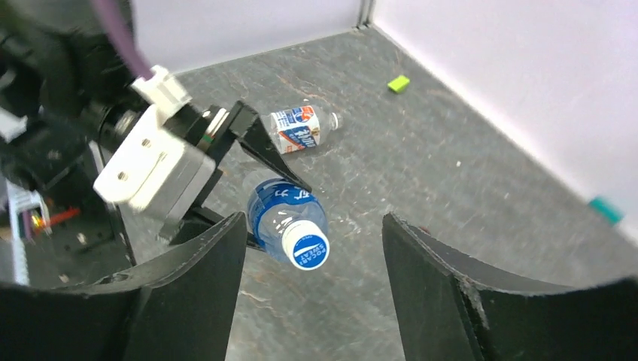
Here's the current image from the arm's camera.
[request] Does the white cap at pixel (304, 240) measure less than 5 centimetres from side to side? (Y/N)
[reply] Y
[request] How far are the white cap at pixel (304, 240) and the bottle at pixel (287, 216) from each other? Use centimetres. A rough figure will do. Don't use digits.
[reply] four centimetres
[request] For the bottle at pixel (287, 216) and the white cap at pixel (304, 240), whose distance to the camera is larger?
[reply] the bottle
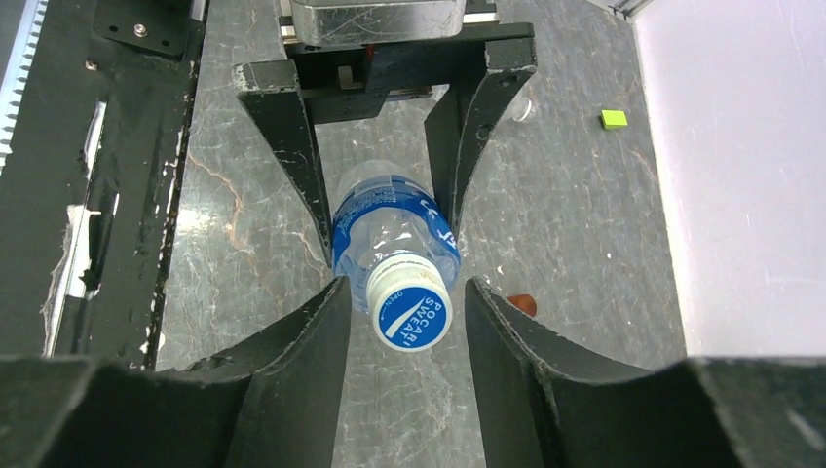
[request] How far are the bottle at pixel (394, 241) and the white cap at pixel (408, 297) from each other? Use centimetres. A rough figure will do. Don't use digits.
[reply] four centimetres
[request] For the bottle at pixel (394, 241) and the white cap, whose distance to the camera is larger?
[reply] the bottle
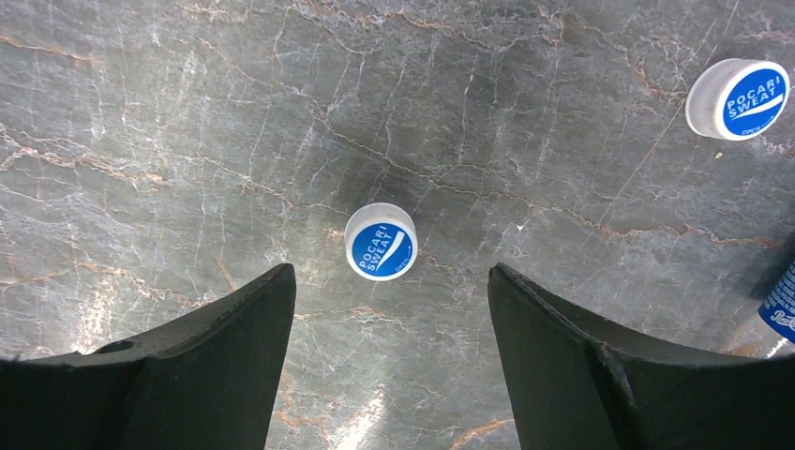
[request] How far are the blue label at pixel (382, 243) and the bottle at pixel (763, 337) from each other? Use centimetres. A rough figure will do. Don't use digits.
[reply] twenty-two centimetres
[request] For the white cap at pixel (738, 96) and the bottle at pixel (763, 337), whose distance to the camera is larger?
[reply] the bottle
